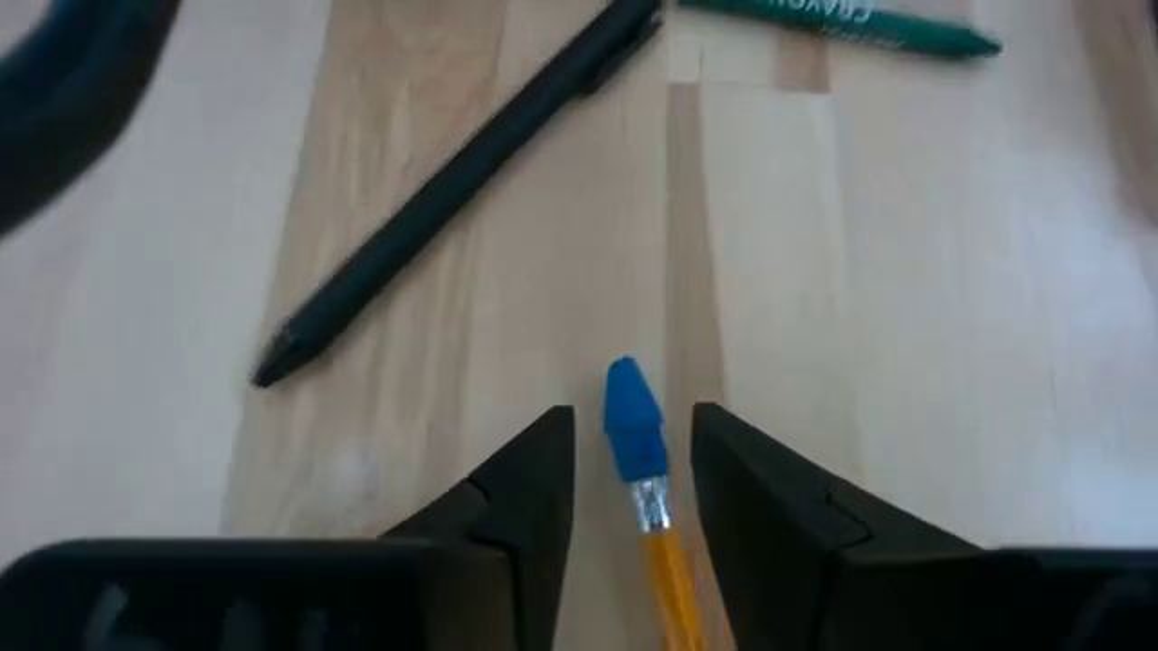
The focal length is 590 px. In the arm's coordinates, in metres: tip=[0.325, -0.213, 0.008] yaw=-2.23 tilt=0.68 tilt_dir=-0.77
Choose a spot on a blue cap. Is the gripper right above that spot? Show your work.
Blue cap: pixel (628, 415)
Where the gripper would land: (631, 438)
Gap right in the image ≈ -0.001 m
Gap up in the image ≈ 0.004 m
Image right, in the arm's axes = (cos(yaw), sin(yaw)) = (cos(-2.23), sin(-2.23)) = (-0.612, -0.790)
Image up, in the arm's axes = (-sin(yaw), cos(yaw)) = (0.790, -0.612)
Move = gap right × image right + gap up × image up = -0.001 × (-0.612, -0.790) + 0.004 × (0.790, -0.612) = (0.004, -0.002) m
Goal = tip + move = (0.325, -0.213) + (0.004, -0.002) = (0.329, -0.215) m
Length of the move = √(0.004² + (-0.002)²) = 0.004 m
Lined up (within 0.02 m)? 0.004 < 0.02, so yes
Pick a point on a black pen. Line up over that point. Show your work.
Black pen: pixel (453, 181)
Where the gripper would land: (631, 438)
Gap right in the image ≈ -0.040 m
Gap up in the image ≈ 0.059 m
Image right, in the arm's axes = (cos(yaw), sin(yaw)) = (cos(-2.23), sin(-2.23)) = (-0.612, -0.790)
Image up, in the arm's axes = (-sin(yaw), cos(yaw)) = (0.790, -0.612)
Move = gap right × image right + gap up × image up = -0.040 × (-0.612, -0.790) + 0.059 × (0.790, -0.612) = (0.071, -0.005) m
Goal = tip + move = (0.325, -0.213) + (0.071, -0.005) = (0.396, -0.218) m
Length of the move = √(0.071² + (-0.005)²) = 0.071 m
Lined up before the move (within 0.02 m)? 0.071 ≥ 0.02, so no
